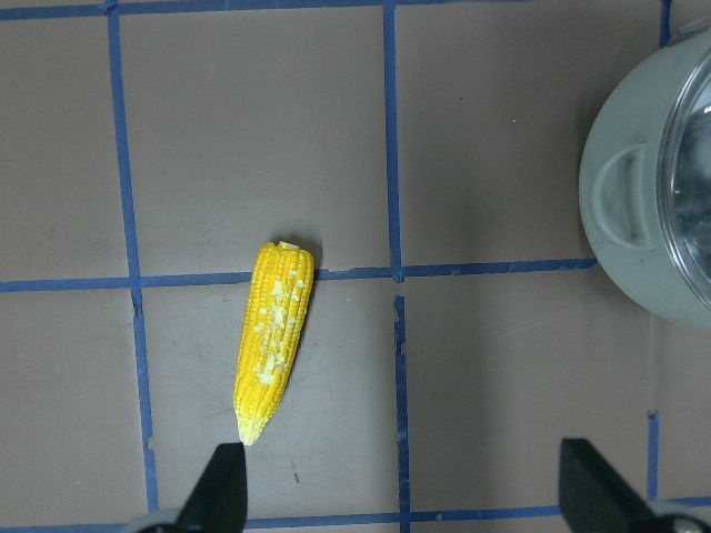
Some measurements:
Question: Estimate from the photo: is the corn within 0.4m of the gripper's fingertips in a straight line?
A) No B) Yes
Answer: B

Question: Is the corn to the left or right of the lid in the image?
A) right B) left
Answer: B

